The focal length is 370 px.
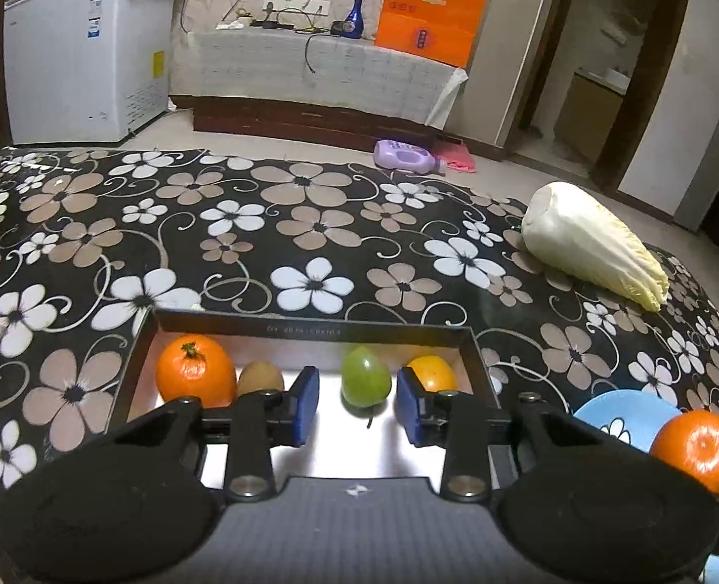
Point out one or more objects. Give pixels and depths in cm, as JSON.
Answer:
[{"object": "small yellow-orange fruit", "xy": [434, 371], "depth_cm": 18.8}, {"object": "green pear", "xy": [365, 383], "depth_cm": 18.4}, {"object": "black-walled tray", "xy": [310, 326], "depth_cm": 18.6}, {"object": "napa cabbage", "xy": [592, 244], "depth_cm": 30.3}, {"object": "brown kiwi", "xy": [259, 379], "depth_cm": 17.4}]

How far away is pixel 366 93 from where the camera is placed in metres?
1.452

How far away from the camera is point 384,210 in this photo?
0.367 m

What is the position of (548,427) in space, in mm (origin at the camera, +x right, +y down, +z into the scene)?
(49, 35, 83)

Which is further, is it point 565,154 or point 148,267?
point 565,154

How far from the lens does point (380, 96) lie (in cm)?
146.0

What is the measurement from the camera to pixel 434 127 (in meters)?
1.552

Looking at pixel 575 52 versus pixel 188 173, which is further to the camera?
pixel 575 52

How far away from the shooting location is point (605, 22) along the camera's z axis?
6.878ft

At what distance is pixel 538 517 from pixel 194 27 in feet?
7.404

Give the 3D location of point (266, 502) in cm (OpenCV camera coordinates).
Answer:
(-1.6, 3.7, 5.6)

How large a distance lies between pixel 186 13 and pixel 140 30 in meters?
0.423

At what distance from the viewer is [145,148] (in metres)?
1.360

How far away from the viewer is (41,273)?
0.701ft

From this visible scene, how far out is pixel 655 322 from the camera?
32.7cm

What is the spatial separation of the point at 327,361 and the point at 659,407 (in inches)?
9.49

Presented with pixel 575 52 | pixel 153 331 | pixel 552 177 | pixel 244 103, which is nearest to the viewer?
pixel 153 331

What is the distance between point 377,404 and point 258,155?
4.847 feet
